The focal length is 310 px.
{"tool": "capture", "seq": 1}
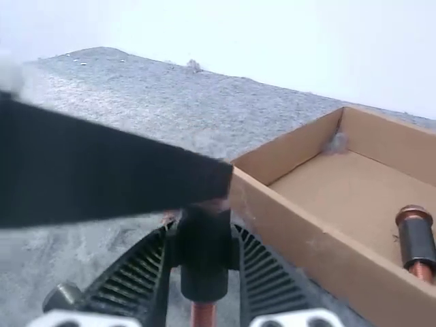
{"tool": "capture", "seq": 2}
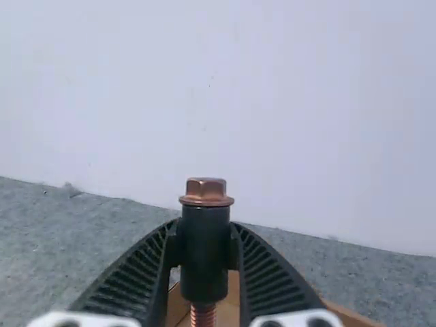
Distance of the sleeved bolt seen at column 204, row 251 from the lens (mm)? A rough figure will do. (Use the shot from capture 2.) 114
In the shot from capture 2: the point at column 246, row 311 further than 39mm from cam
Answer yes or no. yes
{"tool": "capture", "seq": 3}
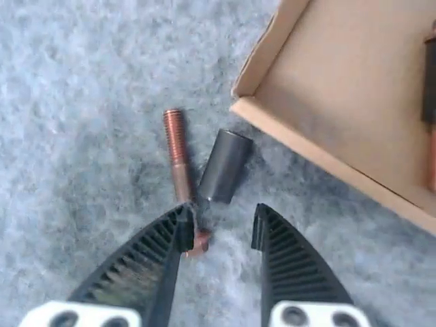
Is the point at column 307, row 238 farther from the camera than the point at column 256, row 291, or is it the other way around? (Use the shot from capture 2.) point at column 307, row 238
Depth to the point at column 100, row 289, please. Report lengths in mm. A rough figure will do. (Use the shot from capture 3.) 82
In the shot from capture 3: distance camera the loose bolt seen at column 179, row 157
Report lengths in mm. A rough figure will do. 164
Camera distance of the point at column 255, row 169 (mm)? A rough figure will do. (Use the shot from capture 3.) 166
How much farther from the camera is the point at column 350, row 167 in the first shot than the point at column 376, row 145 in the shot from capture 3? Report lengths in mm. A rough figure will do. 127
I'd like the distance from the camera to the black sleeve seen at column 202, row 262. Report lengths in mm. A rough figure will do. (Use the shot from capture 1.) 114
